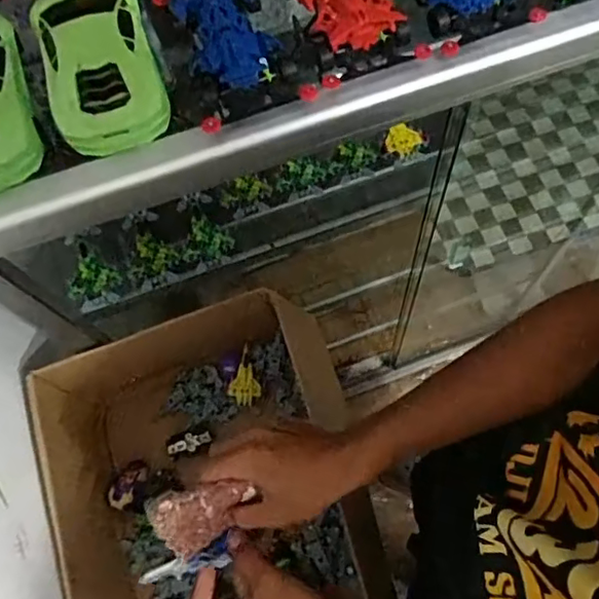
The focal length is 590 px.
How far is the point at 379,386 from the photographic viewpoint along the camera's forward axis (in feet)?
4.709

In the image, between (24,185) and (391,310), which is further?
(391,310)

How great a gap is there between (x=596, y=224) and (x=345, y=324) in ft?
2.538

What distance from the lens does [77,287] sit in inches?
26.56

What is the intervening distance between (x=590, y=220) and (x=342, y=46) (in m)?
1.361

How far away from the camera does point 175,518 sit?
0.472 m

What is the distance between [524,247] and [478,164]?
268 millimetres

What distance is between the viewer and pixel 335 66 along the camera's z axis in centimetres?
44.7

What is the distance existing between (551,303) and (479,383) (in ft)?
0.267

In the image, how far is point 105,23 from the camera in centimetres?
44.2

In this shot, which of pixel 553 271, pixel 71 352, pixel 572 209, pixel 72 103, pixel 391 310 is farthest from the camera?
pixel 572 209

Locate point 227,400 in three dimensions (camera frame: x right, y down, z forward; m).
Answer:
(-0.090, 0.130, 0.781)

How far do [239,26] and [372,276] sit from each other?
878 millimetres

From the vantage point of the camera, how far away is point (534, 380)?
1.358 ft

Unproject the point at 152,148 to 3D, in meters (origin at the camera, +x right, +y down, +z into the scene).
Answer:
(-0.107, -0.113, 0.444)

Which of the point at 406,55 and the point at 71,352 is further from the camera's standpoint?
the point at 71,352

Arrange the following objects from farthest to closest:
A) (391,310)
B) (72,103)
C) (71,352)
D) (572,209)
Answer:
(572,209), (391,310), (71,352), (72,103)

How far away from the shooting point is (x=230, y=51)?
435mm

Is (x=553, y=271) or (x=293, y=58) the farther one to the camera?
(x=553, y=271)

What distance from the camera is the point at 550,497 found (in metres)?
0.371

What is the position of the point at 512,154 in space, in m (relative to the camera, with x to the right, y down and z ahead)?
(0.608, -0.411, 1.620)

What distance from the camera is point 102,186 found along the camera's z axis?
0.441 meters

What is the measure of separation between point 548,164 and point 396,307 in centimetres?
67.4
